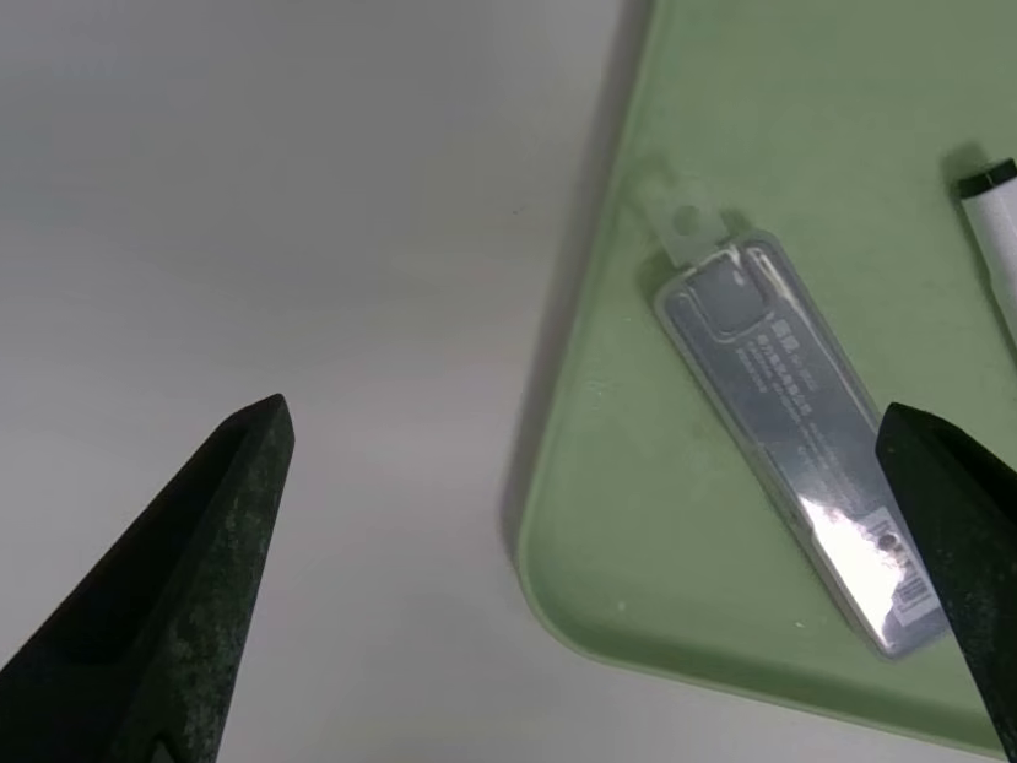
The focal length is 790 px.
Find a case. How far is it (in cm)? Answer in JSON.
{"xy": [794, 428], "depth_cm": 21.5}
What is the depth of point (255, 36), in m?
0.216
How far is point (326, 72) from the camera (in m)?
0.217
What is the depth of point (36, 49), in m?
0.217
